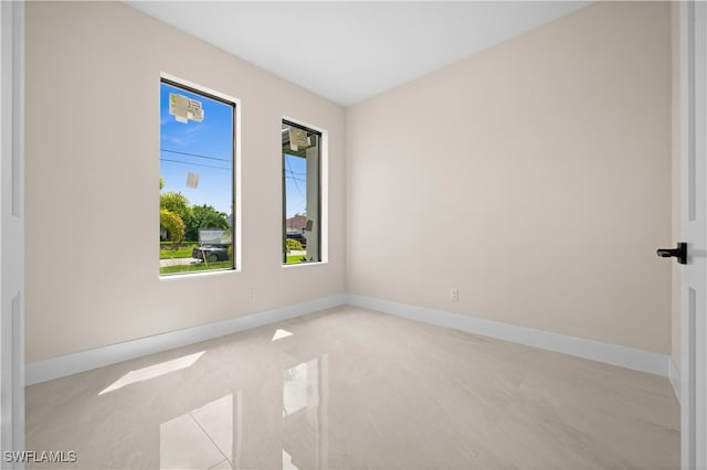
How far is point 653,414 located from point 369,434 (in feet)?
5.39

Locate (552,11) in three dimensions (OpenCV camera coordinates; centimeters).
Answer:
(171, -192, 252)

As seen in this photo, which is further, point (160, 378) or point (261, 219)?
point (261, 219)

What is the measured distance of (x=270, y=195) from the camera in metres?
3.40

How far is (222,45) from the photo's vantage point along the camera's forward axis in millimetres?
2955

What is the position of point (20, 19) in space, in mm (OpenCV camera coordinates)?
(-971, -629, 855)

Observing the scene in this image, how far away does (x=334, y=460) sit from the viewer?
1.33 metres

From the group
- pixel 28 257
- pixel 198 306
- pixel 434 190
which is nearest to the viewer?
pixel 28 257

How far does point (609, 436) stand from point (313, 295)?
9.96 feet

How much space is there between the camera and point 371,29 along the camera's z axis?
2.73 metres

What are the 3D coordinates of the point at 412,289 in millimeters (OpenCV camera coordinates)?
(726, 672, 3605)

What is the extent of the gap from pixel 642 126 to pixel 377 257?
280 cm

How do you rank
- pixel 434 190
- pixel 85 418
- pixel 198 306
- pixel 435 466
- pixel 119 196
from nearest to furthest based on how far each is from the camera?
pixel 435 466, pixel 85 418, pixel 119 196, pixel 198 306, pixel 434 190

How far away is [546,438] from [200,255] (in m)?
3.09

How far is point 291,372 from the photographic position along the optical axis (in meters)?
2.18

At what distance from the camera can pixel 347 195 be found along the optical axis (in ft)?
14.3

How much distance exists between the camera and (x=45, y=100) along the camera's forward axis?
2078mm

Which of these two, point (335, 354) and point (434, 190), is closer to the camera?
point (335, 354)

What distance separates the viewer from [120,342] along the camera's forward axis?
2357 millimetres

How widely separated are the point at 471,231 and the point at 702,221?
2.45 m

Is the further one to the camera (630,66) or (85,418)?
(630,66)

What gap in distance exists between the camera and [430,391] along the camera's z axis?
75.7 inches

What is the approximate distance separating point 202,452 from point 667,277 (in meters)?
3.18
